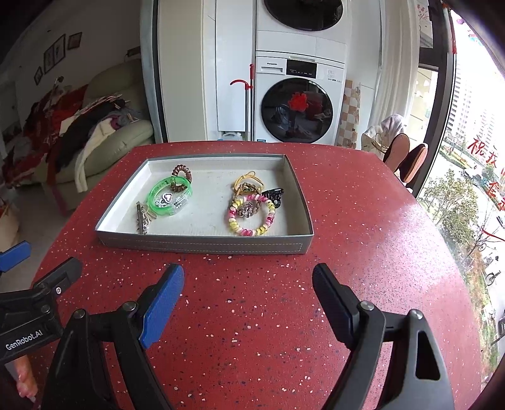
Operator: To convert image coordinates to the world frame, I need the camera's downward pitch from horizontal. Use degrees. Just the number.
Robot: 40
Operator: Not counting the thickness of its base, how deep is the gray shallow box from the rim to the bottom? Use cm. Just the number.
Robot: 3.2
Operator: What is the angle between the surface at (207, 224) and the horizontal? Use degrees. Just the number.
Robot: 1
